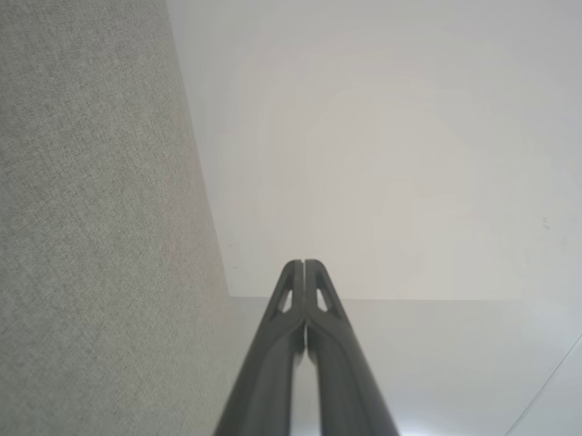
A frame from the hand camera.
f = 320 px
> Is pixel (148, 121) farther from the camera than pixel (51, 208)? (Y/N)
Y
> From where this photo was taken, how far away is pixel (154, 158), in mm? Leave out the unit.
292
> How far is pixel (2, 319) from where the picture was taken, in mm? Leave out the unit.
140
